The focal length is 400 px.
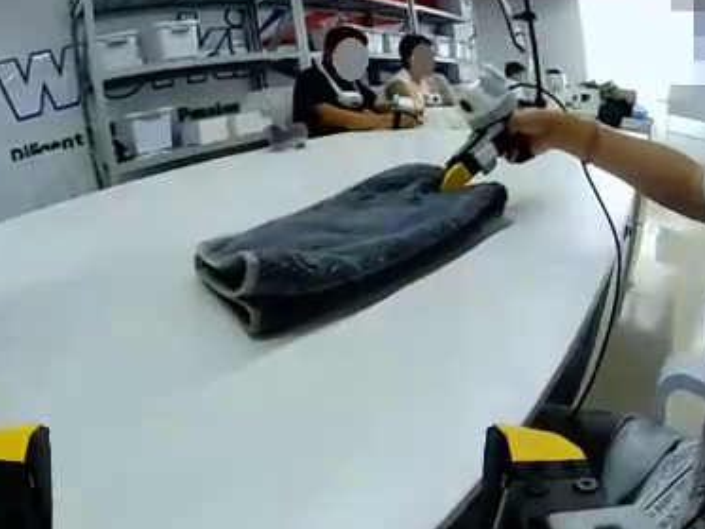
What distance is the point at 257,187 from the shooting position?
0.753 meters

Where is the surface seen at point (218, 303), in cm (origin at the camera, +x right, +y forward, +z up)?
(-12.0, 34.3, -3.6)

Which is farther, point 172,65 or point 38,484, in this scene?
point 172,65

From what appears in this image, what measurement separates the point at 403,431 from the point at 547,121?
48.1 cm

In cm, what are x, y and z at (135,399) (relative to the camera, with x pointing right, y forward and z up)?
(-13.9, 22.3, -9.1)

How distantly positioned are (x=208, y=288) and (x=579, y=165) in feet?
2.701

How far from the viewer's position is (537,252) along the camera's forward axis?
0.401m

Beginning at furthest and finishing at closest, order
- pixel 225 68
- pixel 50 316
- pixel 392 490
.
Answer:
pixel 225 68 → pixel 50 316 → pixel 392 490

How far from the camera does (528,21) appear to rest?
185.9 cm

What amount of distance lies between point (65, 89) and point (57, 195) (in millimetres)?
737

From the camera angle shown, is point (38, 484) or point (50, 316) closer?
point (38, 484)

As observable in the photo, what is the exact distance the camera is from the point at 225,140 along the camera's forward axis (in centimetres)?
236.6

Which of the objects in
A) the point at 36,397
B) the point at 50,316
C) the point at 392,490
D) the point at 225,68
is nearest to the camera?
the point at 392,490

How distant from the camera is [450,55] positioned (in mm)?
4003

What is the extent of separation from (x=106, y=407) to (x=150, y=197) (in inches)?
27.35

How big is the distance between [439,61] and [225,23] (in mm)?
2319

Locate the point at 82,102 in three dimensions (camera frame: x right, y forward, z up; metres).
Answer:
(-1.775, 2.063, 1.097)

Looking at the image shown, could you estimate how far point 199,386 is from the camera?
240mm

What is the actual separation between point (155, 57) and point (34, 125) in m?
0.962

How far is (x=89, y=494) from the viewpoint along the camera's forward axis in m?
0.149

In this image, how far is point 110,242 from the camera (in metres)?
0.523

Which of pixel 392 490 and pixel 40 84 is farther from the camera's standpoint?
pixel 40 84

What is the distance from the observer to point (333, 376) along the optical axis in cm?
24.9
